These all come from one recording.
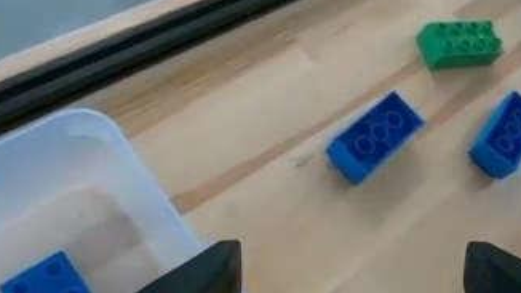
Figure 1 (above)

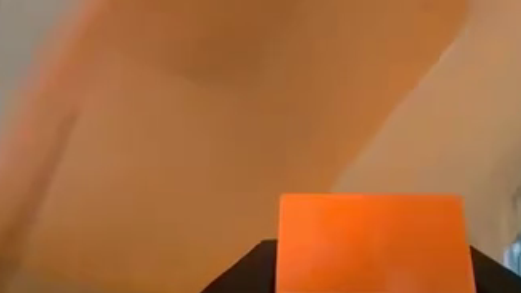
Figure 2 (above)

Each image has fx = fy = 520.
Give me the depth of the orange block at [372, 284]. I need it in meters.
~0.077m.
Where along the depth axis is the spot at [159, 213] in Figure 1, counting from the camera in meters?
~0.280m.
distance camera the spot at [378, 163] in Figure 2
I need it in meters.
~0.209m.
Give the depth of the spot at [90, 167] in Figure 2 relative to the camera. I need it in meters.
~0.176m.
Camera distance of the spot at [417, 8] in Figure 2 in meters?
~0.178m.
